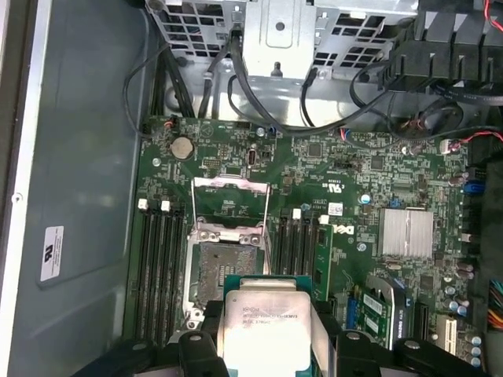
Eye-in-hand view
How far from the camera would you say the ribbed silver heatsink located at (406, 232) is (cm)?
Estimated at 27.4 centimetres.

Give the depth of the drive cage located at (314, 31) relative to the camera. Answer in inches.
8.4 inches or so.

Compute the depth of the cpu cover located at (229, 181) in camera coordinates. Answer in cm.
Maybe 28.8 centimetres.

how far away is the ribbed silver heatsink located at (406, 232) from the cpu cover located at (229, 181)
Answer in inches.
The distance is about 6.5 inches.

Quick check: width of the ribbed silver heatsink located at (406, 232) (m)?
Approximately 0.047 metres.

